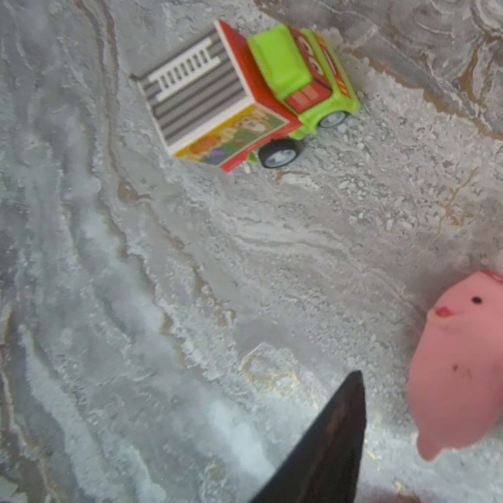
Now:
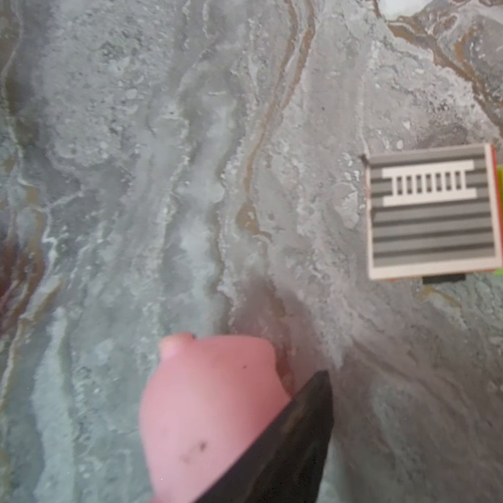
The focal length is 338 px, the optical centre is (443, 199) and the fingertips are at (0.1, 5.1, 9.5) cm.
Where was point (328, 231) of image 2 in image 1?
[190, 169]
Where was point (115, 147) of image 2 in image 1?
[3, 191]
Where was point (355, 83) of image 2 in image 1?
[163, 45]
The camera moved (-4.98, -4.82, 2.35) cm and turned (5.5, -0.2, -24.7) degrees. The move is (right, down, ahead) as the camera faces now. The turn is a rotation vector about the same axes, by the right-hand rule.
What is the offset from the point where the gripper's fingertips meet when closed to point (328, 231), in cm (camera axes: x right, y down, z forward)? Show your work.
In image 1: (190, 169)
Lens distortion: small
Corrected for the turn = (190, 169) rotated by (-5.5, 0.2, 24.7) degrees = (225, 100)
Parallax in y = 100 − 231 = -131 px
Pixels from centre = 100 − 199 = -99 px
Depth = (focal length × move down − pixels from centre × move ahead) / parallax = (338 × (-4.82) − (-99) × 2.35) / (-131) = (-1629.16 − (-232.65)) / (-131) = -1396.51 / (-131) = 10.7 cm
Right of the camera = (x − centre x) × depth / focal length = (328 − 443) × 10.7 / 338 = -3.6 cm
Down from the camera = (y − centre y) × depth / focal length = (231 − 199) × 10.7 / 338 = 1.0 cm
Offset = (right, down, depth) − fingertips = (-3.6, 1.0, 10.7) − (0.1, 5.1, 9.5) = (-3.7, -4.1, 1.2) cm
Would closing now pinch that exact spot? no
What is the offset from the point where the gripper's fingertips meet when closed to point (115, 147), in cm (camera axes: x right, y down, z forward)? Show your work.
In image 1: (3, 191)
Lens distortion: small
Corrected for the turn = (3, 191) rotated by (-5.5, 0.2, 24.7) degrees = (52, 44)
Parallax in y = 44 − 147 = -103 px
Pixels from centre = 44 − 199 = -155 px
Depth = (focal length × move down − pixels from centre × move ahead) / parallax = (338 × (-4.82) − (-155) × 2.35) / (-103) = (-1629.16 − (-364.25)) / (-103) = -1264.91 / (-103) = 12.3 cm
Right of the camera = (x − centre x) × depth / focal length = (115 − 443) × 12.3 / 338 = -11.9 cm
Down from the camera = (y − centre y) × depth / focal length = (147 − 199) × 12.3 / 338 = -1.9 cm
Offset = (right, down, depth) − fingertips = (-11.9, -1.9, 12.3) − (0.1, 5.1, 9.5) = (-12.0, -7.0, 2.8) cm
Would closing now pinch that exact spot? no
